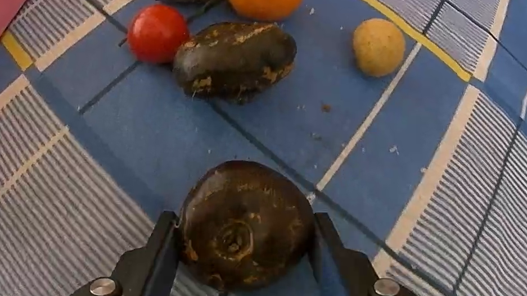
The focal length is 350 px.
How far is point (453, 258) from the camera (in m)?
0.13
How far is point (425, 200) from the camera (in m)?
0.14
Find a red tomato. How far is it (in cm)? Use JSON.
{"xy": [158, 33], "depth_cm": 13.7}
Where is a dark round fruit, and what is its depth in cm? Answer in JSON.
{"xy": [246, 231], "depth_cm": 10.5}
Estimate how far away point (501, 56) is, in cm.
17.3
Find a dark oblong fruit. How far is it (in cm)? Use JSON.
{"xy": [234, 61], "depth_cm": 11.5}
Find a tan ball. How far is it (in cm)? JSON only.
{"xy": [379, 47], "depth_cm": 14.6}
